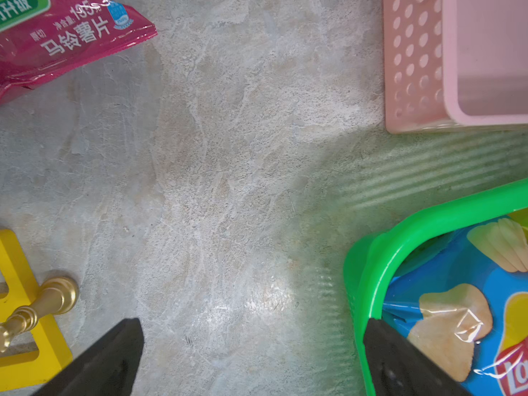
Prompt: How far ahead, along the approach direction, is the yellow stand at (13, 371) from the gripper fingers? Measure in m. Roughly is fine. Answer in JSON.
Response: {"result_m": 0.05}

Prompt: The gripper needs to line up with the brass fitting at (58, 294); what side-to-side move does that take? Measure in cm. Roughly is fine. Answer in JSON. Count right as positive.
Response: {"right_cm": -16}

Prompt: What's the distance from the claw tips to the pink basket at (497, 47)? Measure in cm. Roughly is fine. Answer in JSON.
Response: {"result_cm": 34}

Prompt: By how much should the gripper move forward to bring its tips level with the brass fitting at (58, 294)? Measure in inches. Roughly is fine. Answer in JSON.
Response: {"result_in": 3}

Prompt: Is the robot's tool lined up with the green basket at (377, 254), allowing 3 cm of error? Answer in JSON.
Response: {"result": false}

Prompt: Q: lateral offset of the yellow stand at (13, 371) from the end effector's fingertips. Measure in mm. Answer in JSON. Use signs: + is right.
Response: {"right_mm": -199}

